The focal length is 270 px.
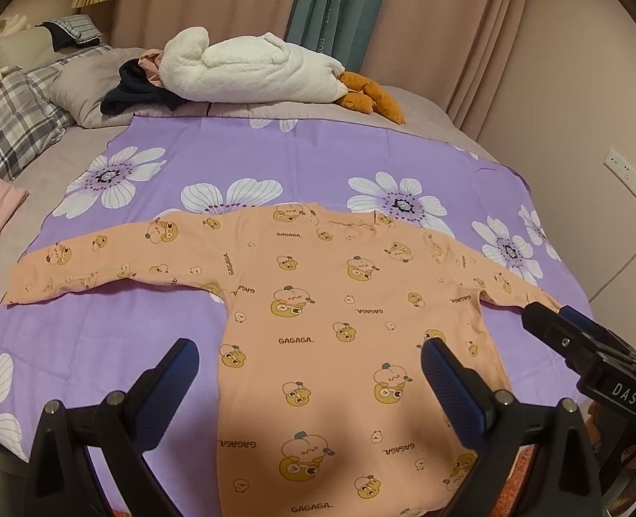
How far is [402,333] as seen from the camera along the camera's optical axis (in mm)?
293

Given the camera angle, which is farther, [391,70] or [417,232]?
[391,70]

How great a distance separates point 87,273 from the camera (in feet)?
0.785

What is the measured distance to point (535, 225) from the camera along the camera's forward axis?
0.681 metres

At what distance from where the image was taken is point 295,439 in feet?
0.620

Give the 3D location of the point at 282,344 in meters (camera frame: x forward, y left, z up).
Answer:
(0.252, 0.035, -0.084)

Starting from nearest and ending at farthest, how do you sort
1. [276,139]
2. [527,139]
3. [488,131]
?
[276,139] → [527,139] → [488,131]

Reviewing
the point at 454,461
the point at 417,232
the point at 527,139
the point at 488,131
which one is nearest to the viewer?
the point at 454,461

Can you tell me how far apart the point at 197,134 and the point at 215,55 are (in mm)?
207

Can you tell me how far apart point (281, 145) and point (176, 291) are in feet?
1.411

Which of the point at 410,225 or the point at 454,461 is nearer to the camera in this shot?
the point at 454,461

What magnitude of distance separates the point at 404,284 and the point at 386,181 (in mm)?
297

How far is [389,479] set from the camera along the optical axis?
0.583 feet

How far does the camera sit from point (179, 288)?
0.272 m

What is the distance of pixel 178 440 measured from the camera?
0.165 meters

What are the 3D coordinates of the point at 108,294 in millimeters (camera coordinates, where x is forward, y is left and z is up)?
(237, 241, -39)

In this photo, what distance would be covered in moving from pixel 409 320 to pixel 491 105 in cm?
173.0

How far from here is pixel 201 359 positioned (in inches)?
8.86

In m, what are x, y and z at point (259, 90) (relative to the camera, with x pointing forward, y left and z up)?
(0.550, 0.140, 0.411)

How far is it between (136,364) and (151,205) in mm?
255

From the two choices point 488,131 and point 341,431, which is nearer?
point 341,431

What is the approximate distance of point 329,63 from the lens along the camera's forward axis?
0.643m

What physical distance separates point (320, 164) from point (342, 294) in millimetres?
337
